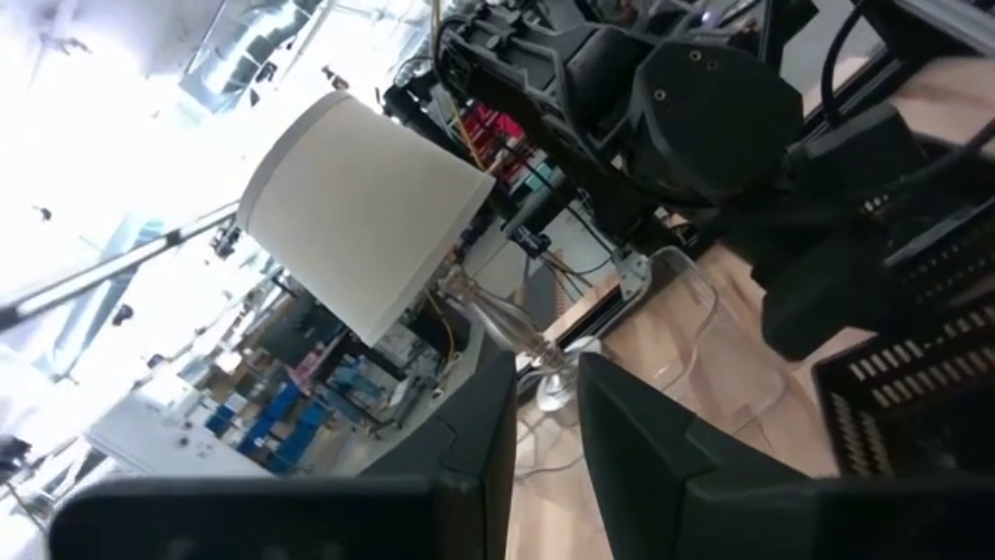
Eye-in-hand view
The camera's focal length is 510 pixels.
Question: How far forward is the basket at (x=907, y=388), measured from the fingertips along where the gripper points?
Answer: That'd be 19.1 cm.

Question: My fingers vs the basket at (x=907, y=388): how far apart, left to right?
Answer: I'd say 25.7 cm right.

